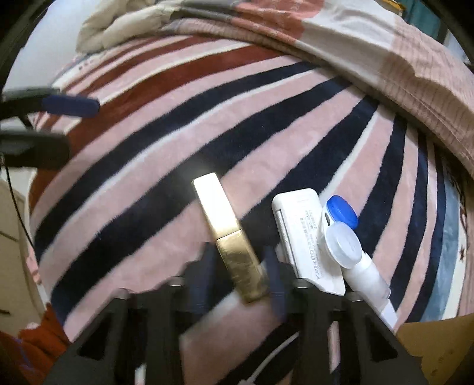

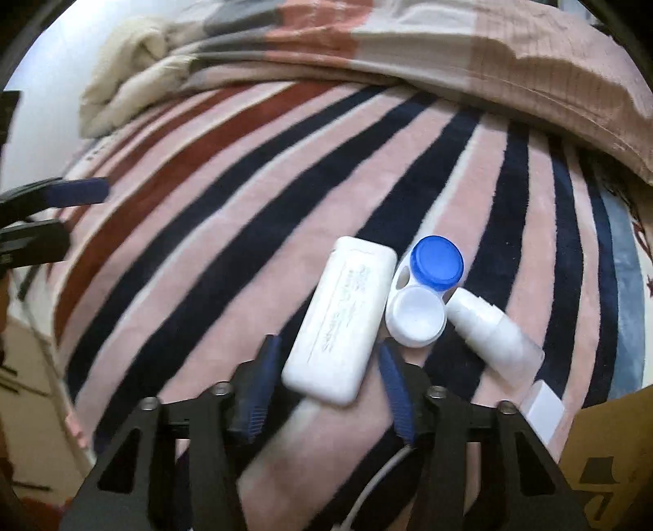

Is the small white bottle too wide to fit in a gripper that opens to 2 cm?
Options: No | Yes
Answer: Yes
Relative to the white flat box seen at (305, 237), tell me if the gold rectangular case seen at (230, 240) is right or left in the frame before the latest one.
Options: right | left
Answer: left
